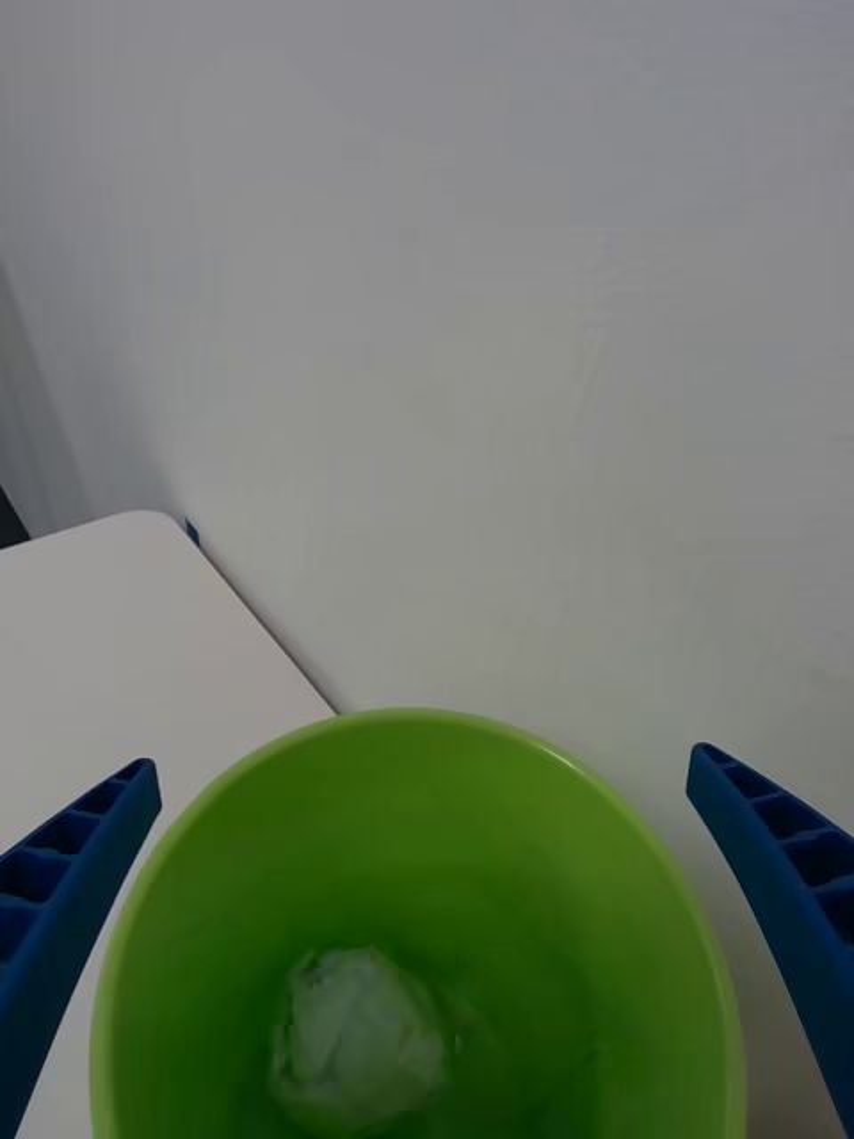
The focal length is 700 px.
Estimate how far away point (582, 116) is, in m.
0.21
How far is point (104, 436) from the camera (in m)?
0.80
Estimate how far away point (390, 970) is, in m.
0.34
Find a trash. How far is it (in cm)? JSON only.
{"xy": [362, 1040], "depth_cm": 31.7}
